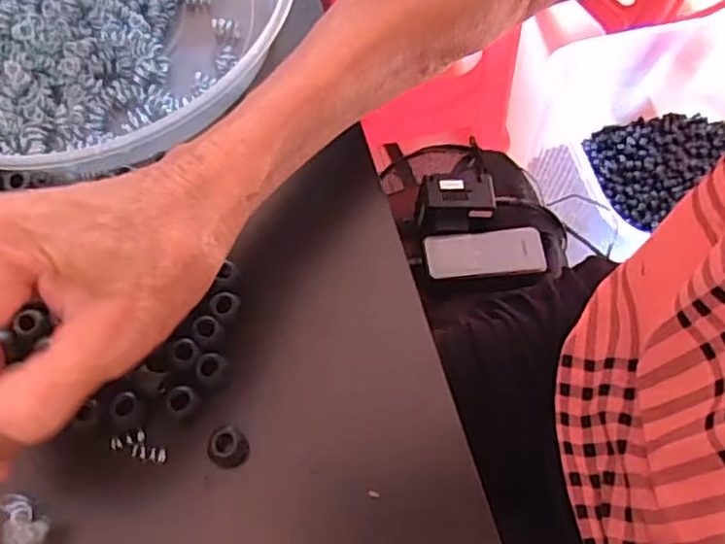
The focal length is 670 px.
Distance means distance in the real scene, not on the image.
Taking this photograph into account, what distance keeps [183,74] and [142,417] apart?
0.18 m

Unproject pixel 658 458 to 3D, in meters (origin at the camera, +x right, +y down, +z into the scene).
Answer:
(0.164, 0.103, 0.371)

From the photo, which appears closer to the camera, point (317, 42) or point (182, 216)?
point (182, 216)

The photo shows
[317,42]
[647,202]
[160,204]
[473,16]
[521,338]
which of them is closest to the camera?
[160,204]

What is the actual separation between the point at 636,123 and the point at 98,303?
1.24 meters

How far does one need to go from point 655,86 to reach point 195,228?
47.55 inches

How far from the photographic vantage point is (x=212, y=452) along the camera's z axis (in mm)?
273

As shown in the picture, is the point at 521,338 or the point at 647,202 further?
the point at 647,202

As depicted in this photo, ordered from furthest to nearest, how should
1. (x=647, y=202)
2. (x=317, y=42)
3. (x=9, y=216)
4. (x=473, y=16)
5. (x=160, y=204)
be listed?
(x=647, y=202) → (x=473, y=16) → (x=317, y=42) → (x=160, y=204) → (x=9, y=216)

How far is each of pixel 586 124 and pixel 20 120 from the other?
110.7cm

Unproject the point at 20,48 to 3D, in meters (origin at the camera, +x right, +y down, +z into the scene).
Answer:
(-0.174, -0.114, 0.339)

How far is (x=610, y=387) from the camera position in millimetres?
432

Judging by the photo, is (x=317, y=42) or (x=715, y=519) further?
(x=715, y=519)

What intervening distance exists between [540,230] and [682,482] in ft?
1.49

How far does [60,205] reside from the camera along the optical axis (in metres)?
0.21

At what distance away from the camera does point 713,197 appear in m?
0.34

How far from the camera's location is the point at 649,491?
1.234ft

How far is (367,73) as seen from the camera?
28.8 cm

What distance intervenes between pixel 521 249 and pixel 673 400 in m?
0.38

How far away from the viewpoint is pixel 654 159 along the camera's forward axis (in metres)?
1.22

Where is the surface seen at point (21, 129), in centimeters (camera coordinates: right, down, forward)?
(-17.0, -7.1, 33.4)

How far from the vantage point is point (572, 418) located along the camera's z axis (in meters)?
0.44

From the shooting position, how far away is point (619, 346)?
0.45 metres
